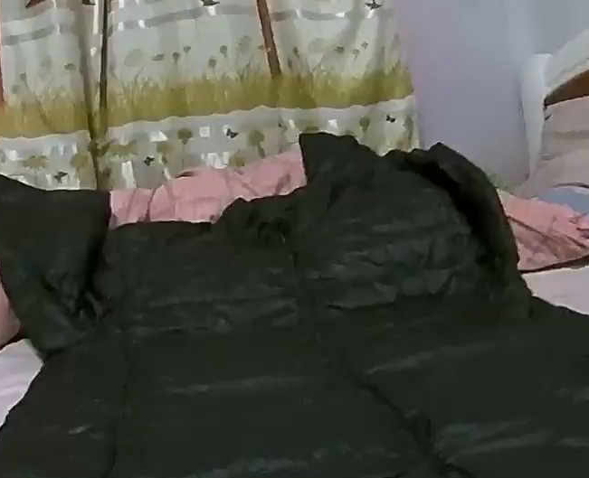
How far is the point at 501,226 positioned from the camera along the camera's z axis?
65.0cm

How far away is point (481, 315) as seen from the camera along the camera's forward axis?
55.6 centimetres

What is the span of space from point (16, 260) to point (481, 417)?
0.551 meters

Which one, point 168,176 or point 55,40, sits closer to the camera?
point 55,40

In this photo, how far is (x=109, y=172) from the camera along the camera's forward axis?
1317 mm

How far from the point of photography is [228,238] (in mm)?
719

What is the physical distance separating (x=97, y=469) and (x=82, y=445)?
0.039 meters

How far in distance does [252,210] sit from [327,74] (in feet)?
2.440

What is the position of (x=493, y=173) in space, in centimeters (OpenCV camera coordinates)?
(61.4, -21.3, 163.5)

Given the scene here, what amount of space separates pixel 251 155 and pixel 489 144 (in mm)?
771

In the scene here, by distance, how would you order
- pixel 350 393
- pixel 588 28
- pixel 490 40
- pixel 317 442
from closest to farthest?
1. pixel 317 442
2. pixel 350 393
3. pixel 588 28
4. pixel 490 40

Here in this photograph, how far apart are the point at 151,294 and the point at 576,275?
22.88 inches

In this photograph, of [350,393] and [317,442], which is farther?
[350,393]

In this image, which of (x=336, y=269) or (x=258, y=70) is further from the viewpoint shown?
(x=258, y=70)

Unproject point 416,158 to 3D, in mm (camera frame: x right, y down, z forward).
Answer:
(170, -113, 755)

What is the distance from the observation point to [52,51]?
117.6 centimetres

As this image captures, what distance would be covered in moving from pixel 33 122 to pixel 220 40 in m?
0.484

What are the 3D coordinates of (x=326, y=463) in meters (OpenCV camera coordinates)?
(0.019, 0.117, 0.275)

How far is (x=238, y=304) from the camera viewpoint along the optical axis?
60.3 centimetres

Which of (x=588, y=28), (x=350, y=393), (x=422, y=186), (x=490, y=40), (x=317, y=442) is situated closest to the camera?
(x=317, y=442)

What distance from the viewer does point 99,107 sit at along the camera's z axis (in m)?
1.301

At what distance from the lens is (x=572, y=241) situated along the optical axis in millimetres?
757

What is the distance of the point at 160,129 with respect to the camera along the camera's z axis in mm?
1311
